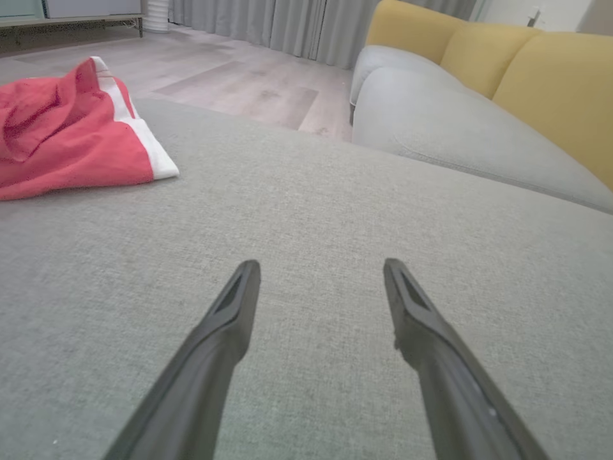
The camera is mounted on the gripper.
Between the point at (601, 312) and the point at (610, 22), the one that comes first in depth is the point at (601, 312).
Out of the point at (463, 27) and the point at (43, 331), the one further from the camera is the point at (463, 27).
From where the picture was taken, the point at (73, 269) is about 0.174 m away.
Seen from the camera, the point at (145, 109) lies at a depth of 0.388 m.
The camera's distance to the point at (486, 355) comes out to 0.172 m.
